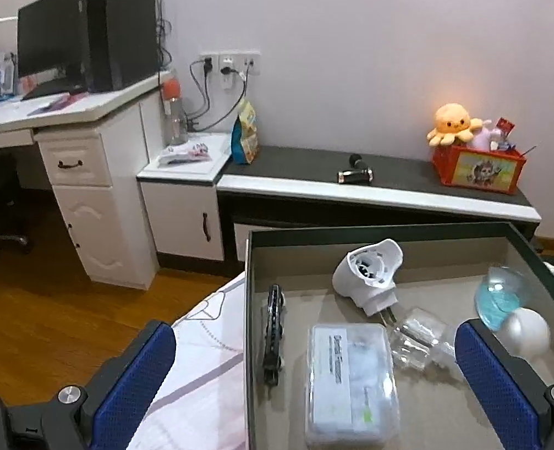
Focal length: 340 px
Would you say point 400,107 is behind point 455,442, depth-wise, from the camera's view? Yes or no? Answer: yes
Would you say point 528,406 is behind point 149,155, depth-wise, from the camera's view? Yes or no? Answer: no
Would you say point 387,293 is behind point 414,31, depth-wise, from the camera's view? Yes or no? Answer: no
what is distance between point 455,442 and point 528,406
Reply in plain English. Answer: 17.7 cm or so.
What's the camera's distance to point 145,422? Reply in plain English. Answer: Approximately 20.2 cm.
